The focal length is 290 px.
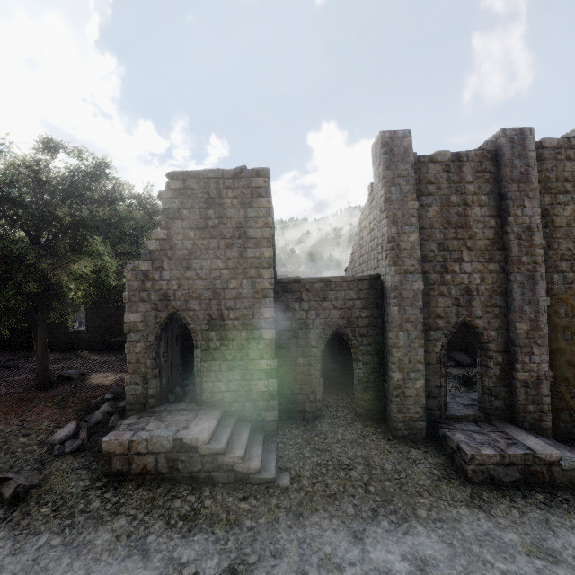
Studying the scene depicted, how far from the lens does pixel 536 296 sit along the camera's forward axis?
1165 centimetres

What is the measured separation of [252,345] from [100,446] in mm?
6434

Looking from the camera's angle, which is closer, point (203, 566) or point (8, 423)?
point (203, 566)

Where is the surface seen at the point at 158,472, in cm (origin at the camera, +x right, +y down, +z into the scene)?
(-416, 595, 927)

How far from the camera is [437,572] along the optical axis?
277 inches

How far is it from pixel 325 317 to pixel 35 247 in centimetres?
1338

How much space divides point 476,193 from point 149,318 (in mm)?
14609

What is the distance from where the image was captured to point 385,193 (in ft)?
39.0

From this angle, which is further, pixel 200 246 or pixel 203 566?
pixel 200 246

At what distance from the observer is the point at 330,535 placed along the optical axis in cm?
781

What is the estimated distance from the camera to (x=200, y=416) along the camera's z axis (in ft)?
35.3

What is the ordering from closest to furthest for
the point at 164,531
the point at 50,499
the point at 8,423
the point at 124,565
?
the point at 124,565 → the point at 164,531 → the point at 50,499 → the point at 8,423

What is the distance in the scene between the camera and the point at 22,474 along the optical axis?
29.7 ft

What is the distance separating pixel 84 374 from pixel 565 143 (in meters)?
26.5

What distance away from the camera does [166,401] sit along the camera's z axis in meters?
12.1

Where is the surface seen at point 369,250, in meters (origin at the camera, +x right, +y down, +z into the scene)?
(4.44, -2.01, 15.52)

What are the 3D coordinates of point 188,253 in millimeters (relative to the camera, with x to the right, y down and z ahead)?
(-4071, -1382, 11789)

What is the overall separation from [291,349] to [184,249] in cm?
629

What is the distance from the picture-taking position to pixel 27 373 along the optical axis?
55.8ft

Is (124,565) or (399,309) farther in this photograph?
(399,309)

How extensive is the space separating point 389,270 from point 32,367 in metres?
22.0

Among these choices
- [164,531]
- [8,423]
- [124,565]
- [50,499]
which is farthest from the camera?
[8,423]

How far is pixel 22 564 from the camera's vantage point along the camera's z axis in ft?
22.2
